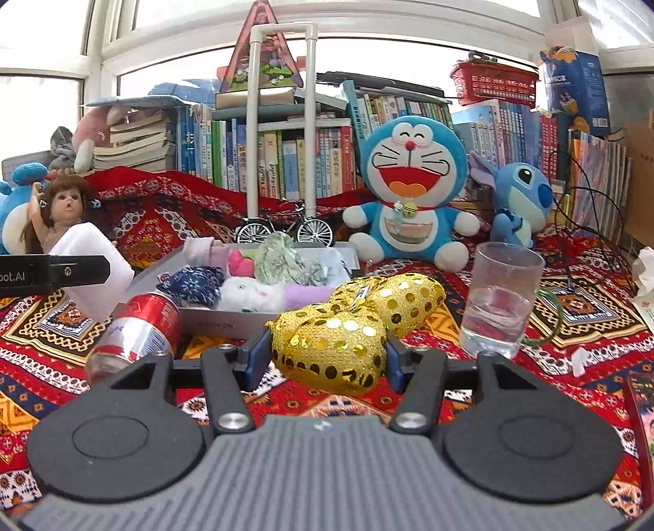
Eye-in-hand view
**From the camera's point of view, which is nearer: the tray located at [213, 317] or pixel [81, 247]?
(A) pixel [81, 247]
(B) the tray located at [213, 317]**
A

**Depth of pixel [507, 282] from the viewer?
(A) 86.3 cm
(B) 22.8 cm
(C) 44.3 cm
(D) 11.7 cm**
B

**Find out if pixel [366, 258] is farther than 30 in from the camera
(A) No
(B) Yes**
A

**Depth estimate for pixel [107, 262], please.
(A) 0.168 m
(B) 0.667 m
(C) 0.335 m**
A

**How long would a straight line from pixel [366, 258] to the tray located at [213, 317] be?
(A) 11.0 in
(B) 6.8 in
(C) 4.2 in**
A

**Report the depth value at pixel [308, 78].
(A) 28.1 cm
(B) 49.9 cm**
B

